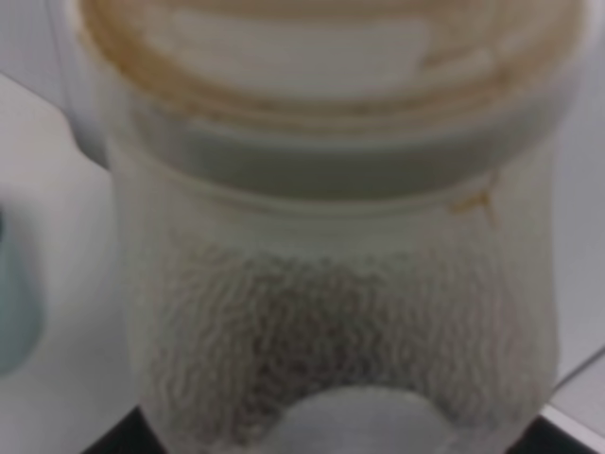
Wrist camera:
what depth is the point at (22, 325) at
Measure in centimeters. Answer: 34.9 cm.
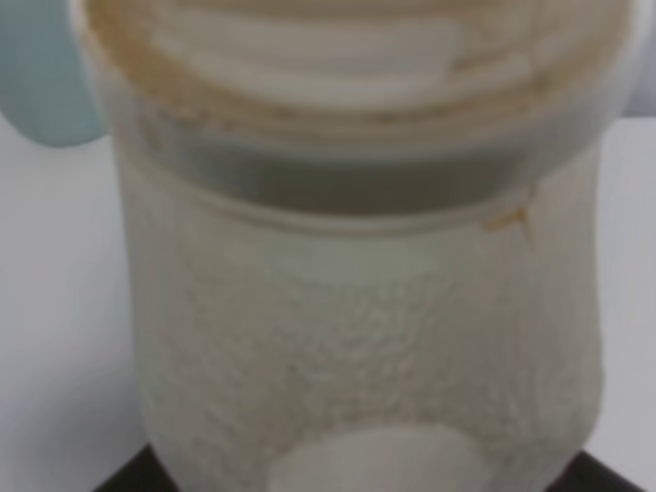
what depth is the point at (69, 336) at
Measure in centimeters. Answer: 26.6 cm.
